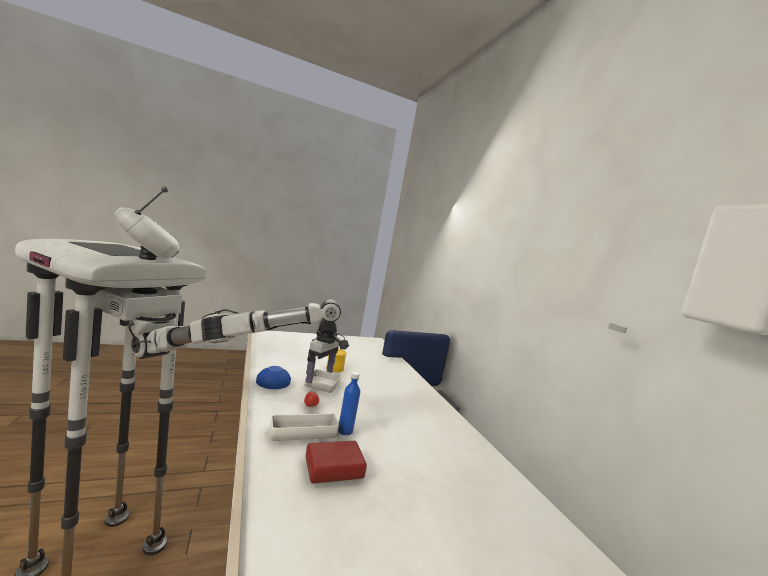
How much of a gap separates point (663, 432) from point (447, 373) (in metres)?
1.234

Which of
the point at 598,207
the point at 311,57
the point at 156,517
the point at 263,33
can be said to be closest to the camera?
the point at 598,207

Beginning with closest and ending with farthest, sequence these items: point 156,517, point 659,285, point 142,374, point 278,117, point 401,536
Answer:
point 401,536
point 659,285
point 156,517
point 142,374
point 278,117

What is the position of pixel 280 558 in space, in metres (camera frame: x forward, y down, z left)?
(0.691, 0.564, 0.216)

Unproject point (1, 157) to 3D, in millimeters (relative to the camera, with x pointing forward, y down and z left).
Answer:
(2975, -1171, 3433)

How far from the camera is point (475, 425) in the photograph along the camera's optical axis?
188.4 cm

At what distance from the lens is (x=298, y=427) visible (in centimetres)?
107.6

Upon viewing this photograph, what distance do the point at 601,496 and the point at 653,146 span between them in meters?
1.283

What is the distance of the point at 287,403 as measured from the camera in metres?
1.291

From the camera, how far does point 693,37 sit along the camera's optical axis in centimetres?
111.5

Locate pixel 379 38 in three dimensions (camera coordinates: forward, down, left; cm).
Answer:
(235.4, -177.2, 3.2)

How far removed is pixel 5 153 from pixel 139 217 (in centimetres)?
332.0

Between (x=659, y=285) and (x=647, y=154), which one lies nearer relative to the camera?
(x=659, y=285)

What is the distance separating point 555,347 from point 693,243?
0.620 metres

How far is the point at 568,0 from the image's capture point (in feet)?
5.339

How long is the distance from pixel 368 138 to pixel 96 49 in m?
2.685

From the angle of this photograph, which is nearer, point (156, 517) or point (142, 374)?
point (156, 517)

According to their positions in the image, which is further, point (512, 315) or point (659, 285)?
point (512, 315)

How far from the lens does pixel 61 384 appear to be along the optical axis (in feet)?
8.818

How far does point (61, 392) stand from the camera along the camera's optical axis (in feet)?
8.484

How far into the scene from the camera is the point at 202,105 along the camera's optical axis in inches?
134.58

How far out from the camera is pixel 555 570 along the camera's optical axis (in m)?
0.782

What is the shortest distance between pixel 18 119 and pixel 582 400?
4.799 m
